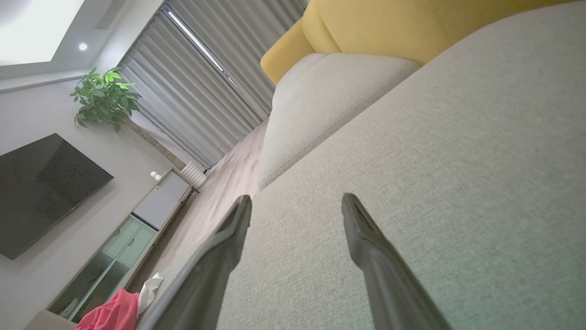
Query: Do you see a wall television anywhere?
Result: yes
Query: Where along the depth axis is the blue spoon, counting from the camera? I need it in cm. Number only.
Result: can't see any blue spoon
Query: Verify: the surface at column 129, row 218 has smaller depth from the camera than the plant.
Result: yes
